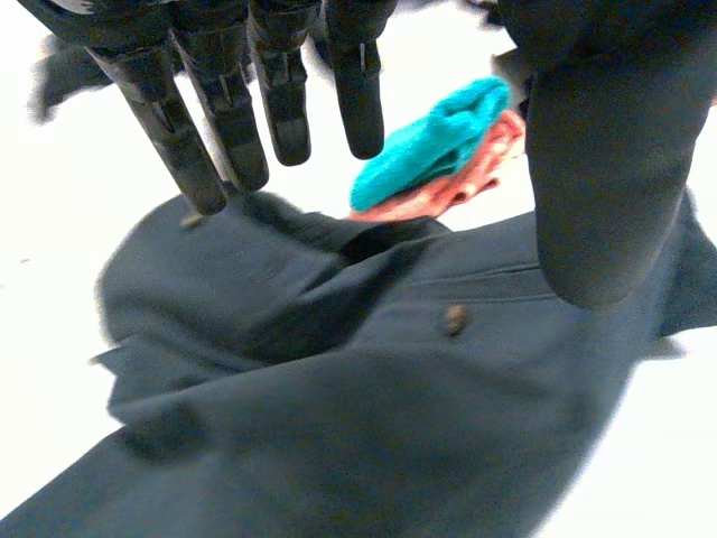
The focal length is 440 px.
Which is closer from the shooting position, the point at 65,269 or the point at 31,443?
the point at 31,443

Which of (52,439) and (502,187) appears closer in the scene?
(52,439)

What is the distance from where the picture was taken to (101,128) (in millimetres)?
652

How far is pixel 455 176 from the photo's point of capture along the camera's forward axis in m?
0.536

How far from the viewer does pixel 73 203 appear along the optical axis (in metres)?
0.621

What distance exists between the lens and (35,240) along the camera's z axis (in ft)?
1.929

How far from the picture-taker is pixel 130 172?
2.222 ft

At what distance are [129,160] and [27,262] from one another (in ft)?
0.675

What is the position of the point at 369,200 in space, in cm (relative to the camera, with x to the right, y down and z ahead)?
(1.2, -9.6, 58.0)

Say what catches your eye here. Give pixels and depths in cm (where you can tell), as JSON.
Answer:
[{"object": "garment", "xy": [370, 416]}, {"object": "red patterned cloth", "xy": [482, 173], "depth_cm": 54.1}, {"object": "teal cloth", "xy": [443, 139], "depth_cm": 47.5}, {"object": "small button", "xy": [454, 319]}]

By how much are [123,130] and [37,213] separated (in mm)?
178

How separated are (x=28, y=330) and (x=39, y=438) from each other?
199mm

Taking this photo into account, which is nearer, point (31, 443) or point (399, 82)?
point (31, 443)

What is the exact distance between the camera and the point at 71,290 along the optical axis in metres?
0.614

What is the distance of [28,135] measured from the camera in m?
0.590

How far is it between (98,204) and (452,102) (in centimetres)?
52.1

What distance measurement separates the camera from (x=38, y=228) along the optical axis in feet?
1.941

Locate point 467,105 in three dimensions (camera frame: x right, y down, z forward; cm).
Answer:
(12.1, -18.7, 49.2)
